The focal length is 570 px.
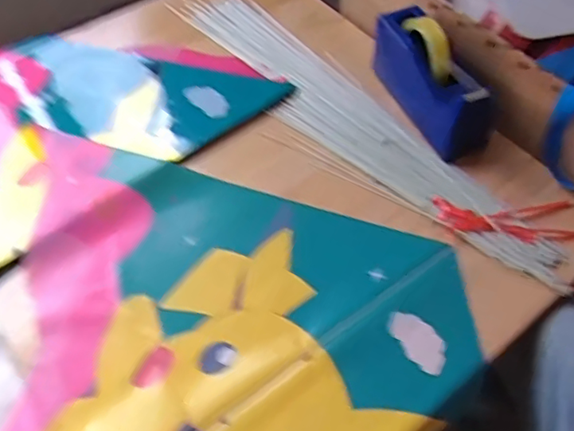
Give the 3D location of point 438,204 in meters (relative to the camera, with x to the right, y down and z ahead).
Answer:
(0.181, -0.013, 0.665)

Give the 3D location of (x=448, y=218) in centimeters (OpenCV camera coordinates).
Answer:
(18.9, 0.4, 65.2)

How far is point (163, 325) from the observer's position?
621 mm

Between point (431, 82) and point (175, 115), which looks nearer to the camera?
point (431, 82)

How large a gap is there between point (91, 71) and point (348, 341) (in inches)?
21.55

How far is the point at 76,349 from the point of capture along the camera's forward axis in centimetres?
61.4

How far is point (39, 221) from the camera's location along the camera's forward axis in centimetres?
69.9

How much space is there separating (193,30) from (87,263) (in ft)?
1.452

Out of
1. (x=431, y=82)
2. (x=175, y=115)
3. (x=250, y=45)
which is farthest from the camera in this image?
(x=250, y=45)

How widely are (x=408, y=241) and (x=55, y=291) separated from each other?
395 mm

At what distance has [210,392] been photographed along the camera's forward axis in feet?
1.870

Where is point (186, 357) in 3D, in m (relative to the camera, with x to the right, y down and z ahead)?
(-0.100, 0.144, 0.599)

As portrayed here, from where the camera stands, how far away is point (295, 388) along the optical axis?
56.3 cm

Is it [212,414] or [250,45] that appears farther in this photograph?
[250,45]

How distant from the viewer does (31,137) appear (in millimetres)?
767

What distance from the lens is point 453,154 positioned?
70.7 cm

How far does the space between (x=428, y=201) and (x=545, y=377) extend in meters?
0.233

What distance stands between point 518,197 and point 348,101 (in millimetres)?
269

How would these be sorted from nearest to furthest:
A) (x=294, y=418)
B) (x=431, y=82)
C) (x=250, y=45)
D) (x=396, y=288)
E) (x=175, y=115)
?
(x=294, y=418), (x=396, y=288), (x=431, y=82), (x=175, y=115), (x=250, y=45)

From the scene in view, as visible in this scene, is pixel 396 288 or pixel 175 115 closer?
pixel 396 288

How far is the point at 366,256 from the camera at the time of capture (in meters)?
0.641

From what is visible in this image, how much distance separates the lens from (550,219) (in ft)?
2.121

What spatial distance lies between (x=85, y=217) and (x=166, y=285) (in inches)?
5.41
